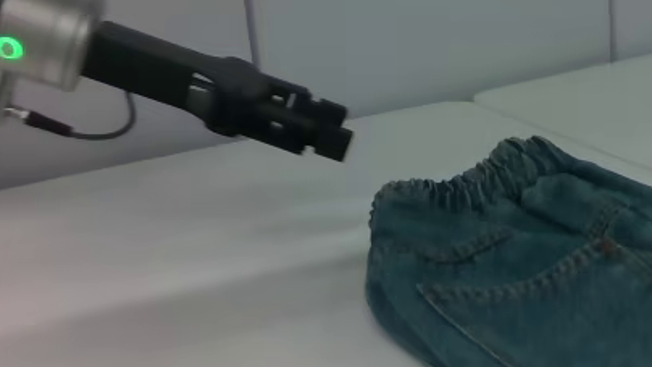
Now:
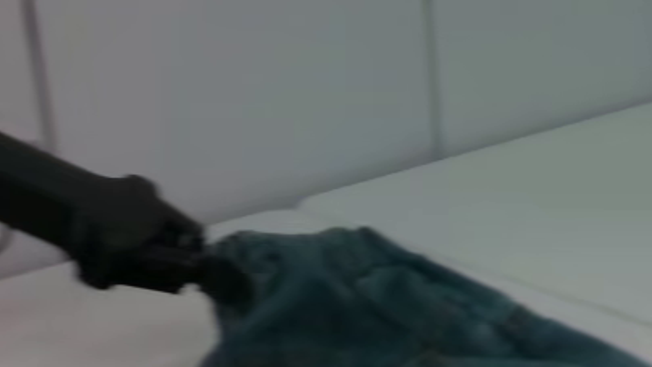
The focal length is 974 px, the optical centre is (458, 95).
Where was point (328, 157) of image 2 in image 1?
[503, 53]
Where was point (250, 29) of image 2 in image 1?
out of view
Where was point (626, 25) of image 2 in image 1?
out of view
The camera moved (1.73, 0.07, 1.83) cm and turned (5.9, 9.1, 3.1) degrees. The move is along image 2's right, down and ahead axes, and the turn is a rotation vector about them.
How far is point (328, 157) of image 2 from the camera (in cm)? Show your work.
Match in image 1: (503, 53)
Lens distortion: small
With the camera's turn undone = (503, 53) rotated by (-5.9, -9.1, -3.1) degrees = (348, 155)
Disparity in x = 348 - 328 = 20 px
Pixels from centre = 348 - 458 = -110 px
Depth = (focal length * move right - pixels from centre * move ahead) / disparity = (974 * 1.73 - (-110) * 1.83) / 20 = (1685.02 - (-201.3)) / 20 = 1886.32 / 20 = 94.3 cm
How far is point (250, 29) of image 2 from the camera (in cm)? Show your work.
Match in image 1: out of view, so can't triangulate
Depth: about 88.6 cm
